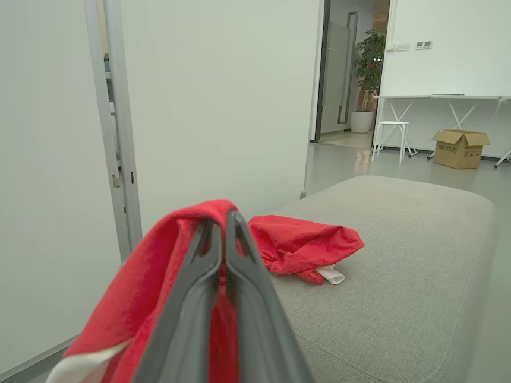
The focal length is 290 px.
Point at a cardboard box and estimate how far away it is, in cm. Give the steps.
Position in the image: (460, 143)
Endpoints: (461, 130), (461, 168)
Apparent span = 168 - 130 = 38 px
Physical span: about 35.8 cm
Distance = focal length * physical span / apparent span = 290 * 35.8 / 38 = 273.2 cm
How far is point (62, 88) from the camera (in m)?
0.64
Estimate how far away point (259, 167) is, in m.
1.20
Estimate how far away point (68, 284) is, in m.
0.75
